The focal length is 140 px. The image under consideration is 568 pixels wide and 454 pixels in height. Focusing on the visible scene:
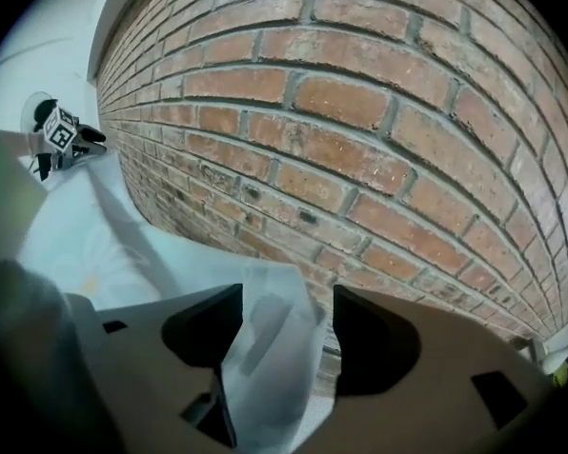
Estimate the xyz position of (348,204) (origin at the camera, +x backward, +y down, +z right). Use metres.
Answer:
(-0.192, -0.032, 0.091)

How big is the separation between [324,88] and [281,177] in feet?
0.44

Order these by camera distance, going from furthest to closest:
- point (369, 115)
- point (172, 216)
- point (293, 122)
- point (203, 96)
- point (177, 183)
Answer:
point (172, 216)
point (177, 183)
point (203, 96)
point (293, 122)
point (369, 115)

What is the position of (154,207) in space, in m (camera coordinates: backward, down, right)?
(-0.613, -0.093, -0.686)

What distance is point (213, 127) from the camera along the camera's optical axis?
0.692ft

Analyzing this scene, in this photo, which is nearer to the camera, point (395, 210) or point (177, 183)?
point (395, 210)

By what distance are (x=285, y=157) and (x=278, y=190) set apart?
56 mm

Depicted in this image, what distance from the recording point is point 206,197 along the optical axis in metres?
0.33

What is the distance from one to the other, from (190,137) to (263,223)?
0.25 metres

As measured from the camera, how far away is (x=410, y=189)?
143 millimetres

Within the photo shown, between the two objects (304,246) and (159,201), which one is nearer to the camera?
(304,246)

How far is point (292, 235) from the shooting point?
274 millimetres

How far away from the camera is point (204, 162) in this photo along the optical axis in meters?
0.27

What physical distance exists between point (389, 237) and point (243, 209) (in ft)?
0.89

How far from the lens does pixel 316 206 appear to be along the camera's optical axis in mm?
217

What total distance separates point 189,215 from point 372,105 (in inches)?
21.04

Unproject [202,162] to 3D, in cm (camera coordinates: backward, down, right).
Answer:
(-27.2, -13.9, -17.7)

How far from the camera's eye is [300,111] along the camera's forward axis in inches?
5.87

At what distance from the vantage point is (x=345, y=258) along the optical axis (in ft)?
0.81

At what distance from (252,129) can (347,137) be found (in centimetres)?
13.7

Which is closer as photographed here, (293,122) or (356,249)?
(293,122)

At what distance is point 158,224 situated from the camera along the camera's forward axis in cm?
73.3

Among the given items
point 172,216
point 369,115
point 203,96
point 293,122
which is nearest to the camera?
point 369,115
